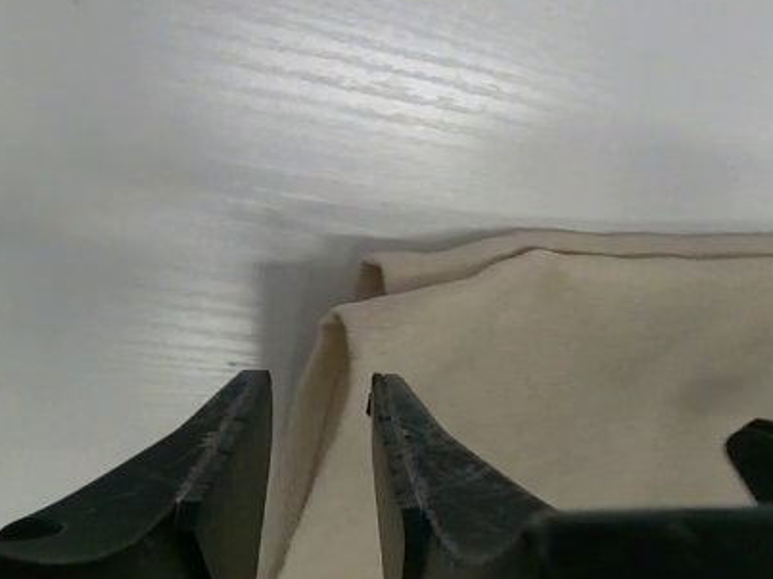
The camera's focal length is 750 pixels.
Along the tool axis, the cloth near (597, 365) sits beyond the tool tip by 6cm.
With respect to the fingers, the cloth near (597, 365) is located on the right.
